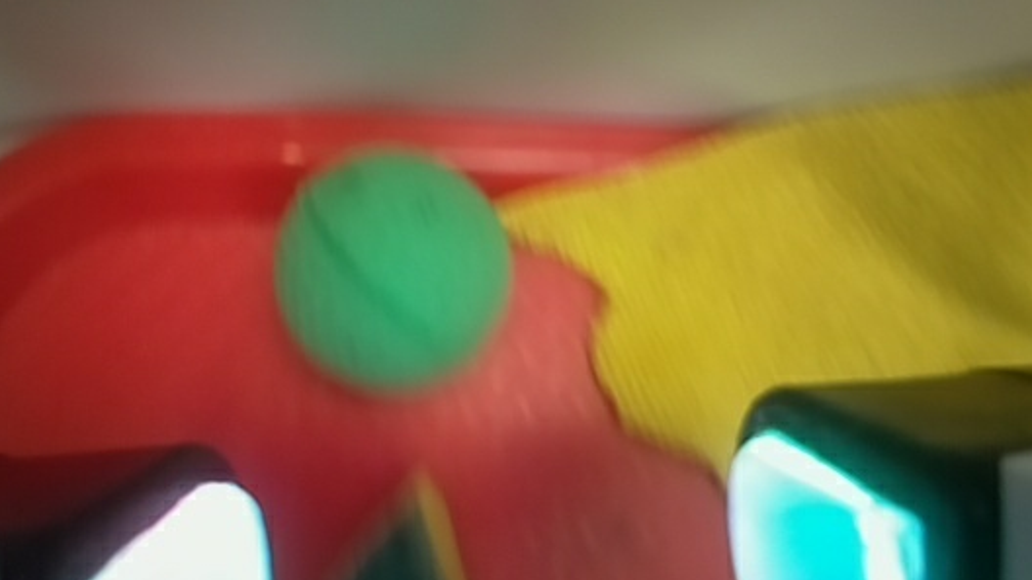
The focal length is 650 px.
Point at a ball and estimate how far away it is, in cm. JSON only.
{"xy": [393, 272], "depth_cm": 9.7}
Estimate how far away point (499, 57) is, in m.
0.112
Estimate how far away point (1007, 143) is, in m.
0.111
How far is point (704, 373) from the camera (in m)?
0.131
